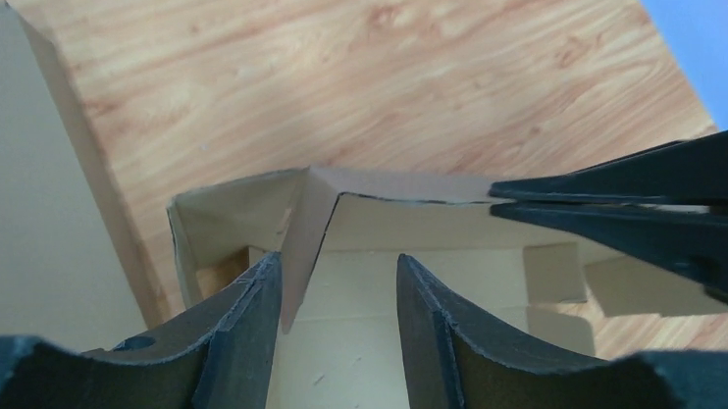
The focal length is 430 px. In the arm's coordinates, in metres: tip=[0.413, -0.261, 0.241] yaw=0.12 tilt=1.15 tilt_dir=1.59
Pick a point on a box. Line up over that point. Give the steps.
Box: at (32, 265)
Going straight down, the gripper lands at: (277, 297)
Offset right in the image ≈ -0.162 m
Offset up in the image ≈ 0.011 m
Image right, in the arm's axes = (cos(yaw), sin(yaw)) = (cos(0.12), sin(0.12)) = (0.993, 0.120)
Image up, in the arm's axes = (-sin(yaw), cos(yaw)) = (-0.120, 0.993)
Move = offset right × image right + offset up × image up = -0.162 × (0.993, 0.120) + 0.011 × (-0.120, 0.993) = (-0.162, -0.009) m
New position = tip + move = (0.413, -0.261) + (-0.162, -0.009) = (0.251, -0.270) m
Distance to move = √((-0.162)² + (-0.009)²) = 0.162 m
Already lined up (within 0.02 m)? 0.162 ≥ 0.02, so no
